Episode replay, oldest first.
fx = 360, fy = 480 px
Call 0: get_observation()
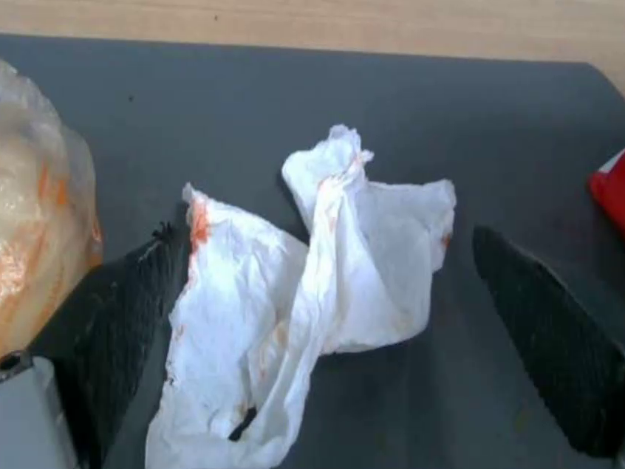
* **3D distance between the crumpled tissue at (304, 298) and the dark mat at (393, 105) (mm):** 141
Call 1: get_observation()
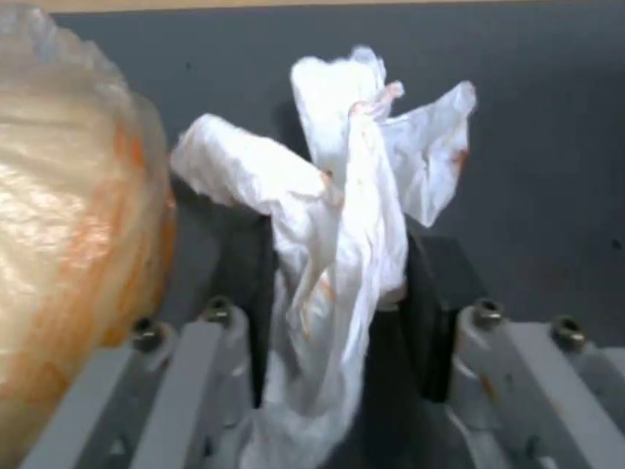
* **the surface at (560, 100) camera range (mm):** 191
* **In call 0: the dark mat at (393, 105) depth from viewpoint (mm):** 222
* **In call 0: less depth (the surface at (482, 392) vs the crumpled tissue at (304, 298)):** crumpled tissue at (304, 298)
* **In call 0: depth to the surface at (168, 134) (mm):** 176
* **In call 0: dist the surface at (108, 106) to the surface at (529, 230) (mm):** 220
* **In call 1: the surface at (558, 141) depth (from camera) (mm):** 177
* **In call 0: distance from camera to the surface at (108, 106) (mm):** 177
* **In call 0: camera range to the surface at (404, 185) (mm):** 179
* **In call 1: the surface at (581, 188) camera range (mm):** 165
